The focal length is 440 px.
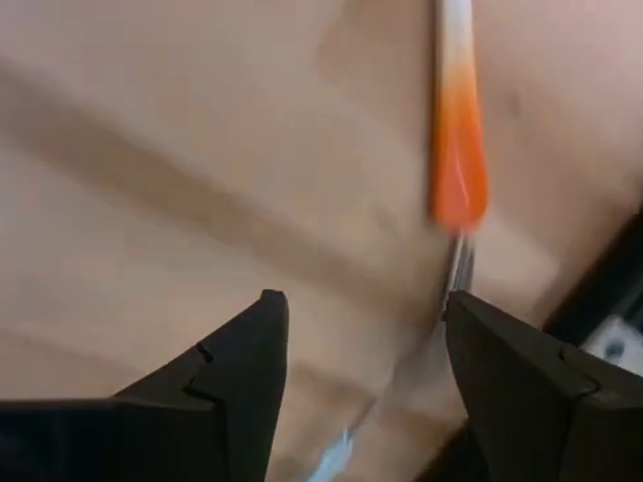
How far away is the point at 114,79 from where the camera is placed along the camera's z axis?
12.0cm

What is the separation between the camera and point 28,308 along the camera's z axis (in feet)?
0.450

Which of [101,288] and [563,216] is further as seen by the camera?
[563,216]

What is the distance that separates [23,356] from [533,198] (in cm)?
19.1

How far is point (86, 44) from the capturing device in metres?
0.116

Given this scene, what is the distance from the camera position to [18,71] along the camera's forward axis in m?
0.114

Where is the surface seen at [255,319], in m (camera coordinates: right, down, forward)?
(-0.013, 0.015, 0.086)

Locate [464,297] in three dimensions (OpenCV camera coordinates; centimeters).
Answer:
(3.3, 1.3, 10.0)

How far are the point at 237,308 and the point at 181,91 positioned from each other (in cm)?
7.3

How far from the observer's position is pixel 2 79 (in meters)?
0.114

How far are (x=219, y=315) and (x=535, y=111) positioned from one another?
136 millimetres

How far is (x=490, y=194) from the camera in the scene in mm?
164

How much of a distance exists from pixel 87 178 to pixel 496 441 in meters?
0.124

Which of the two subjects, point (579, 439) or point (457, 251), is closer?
point (579, 439)

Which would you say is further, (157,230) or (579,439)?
(157,230)

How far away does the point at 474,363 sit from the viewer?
0.089 metres

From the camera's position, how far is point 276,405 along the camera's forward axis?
0.301 ft
